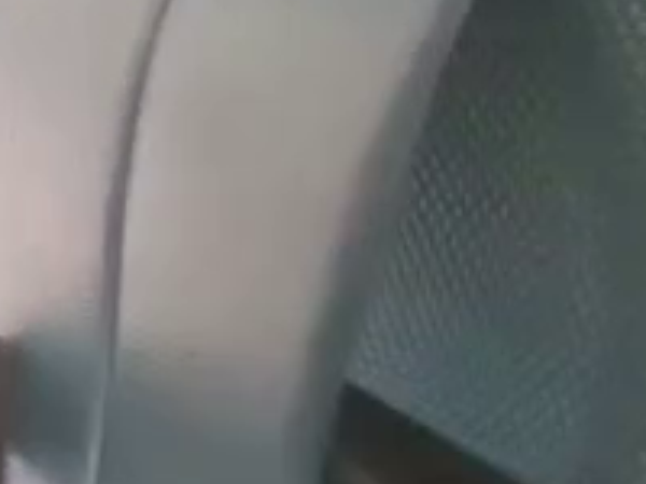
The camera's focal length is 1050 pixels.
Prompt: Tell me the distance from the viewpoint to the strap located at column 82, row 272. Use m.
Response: 0.092 m

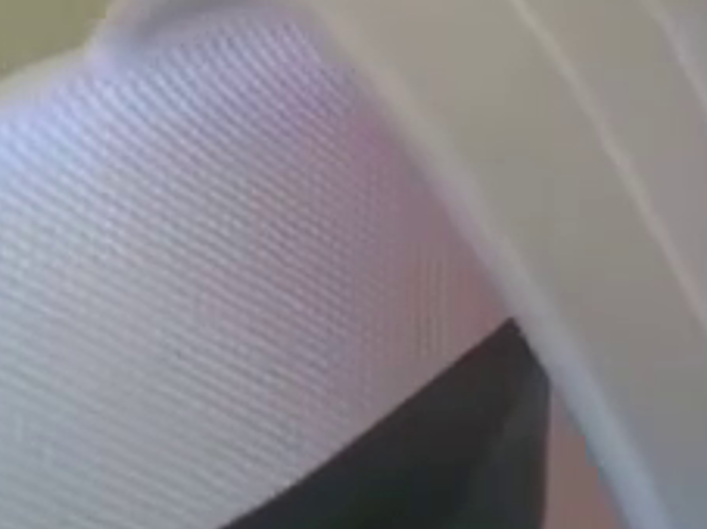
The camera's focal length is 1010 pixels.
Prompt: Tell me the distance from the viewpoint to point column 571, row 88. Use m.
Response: 0.119 m

